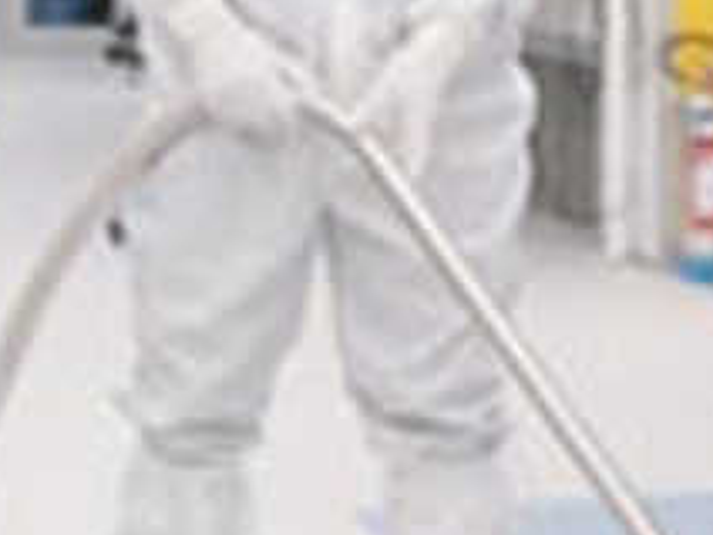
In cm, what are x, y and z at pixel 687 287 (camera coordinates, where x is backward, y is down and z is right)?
(-693, 5, 81)

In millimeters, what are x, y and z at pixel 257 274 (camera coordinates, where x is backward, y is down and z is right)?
(-2906, 7, -101)

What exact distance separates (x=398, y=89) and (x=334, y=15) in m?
0.16

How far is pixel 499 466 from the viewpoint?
9.89ft

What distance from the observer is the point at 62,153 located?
9947mm

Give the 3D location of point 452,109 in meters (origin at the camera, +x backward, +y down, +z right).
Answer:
(-2.90, -0.16, 0.10)

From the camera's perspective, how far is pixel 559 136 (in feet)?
27.2

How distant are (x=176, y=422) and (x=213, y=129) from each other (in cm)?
32

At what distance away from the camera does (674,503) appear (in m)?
4.67

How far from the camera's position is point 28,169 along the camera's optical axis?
9.45 metres

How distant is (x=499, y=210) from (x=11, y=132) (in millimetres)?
7782

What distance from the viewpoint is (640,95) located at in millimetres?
7211

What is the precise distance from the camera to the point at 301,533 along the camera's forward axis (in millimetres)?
4478

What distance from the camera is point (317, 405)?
18.0ft

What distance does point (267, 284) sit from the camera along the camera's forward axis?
9.57 ft
